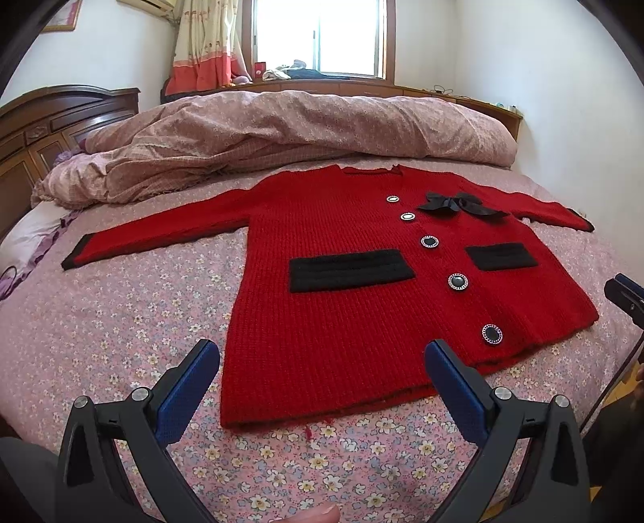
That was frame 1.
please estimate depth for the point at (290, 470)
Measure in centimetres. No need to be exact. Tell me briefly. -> Somewhere near 11 cm.
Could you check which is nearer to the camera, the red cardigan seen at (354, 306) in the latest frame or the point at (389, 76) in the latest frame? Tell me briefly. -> The red cardigan seen at (354, 306) in the latest frame is closest.
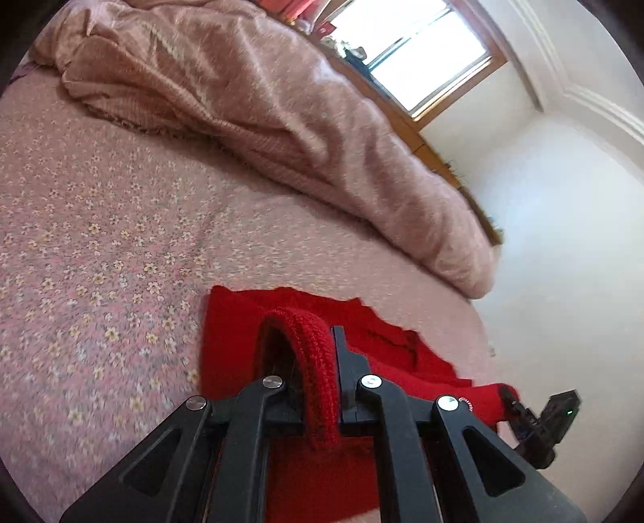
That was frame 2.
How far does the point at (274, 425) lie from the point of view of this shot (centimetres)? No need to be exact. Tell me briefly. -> I'd estimate 7 cm.
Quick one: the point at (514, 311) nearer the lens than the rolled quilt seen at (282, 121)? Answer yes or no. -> no
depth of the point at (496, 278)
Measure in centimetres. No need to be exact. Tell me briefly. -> That's 164 cm.
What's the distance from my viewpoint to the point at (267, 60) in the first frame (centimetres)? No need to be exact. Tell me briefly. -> That's 184 cm.
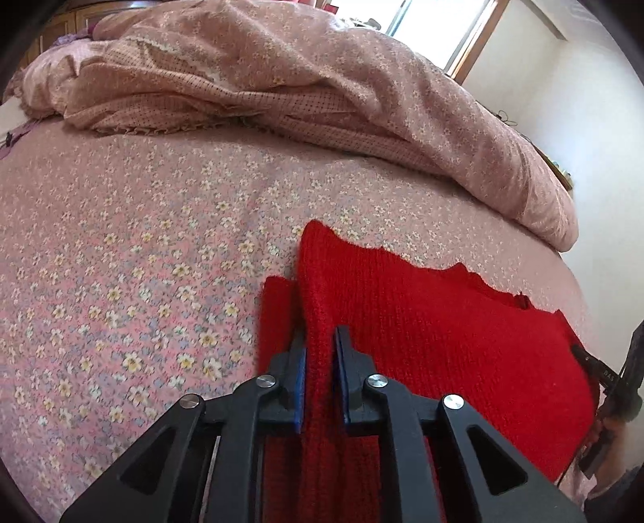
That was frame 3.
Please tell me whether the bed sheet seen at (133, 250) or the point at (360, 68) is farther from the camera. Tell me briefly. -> Farther: the point at (360, 68)
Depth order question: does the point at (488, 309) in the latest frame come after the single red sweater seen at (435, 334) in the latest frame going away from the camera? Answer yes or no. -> yes
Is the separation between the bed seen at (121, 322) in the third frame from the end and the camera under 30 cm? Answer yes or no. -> yes
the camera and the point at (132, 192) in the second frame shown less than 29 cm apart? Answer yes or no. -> yes
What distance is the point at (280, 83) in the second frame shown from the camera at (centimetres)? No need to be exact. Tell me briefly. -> The camera is 26 cm from the point at (280, 83) in the second frame shown.
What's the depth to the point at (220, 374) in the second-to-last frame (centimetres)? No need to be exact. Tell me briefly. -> Looks like 16 cm.
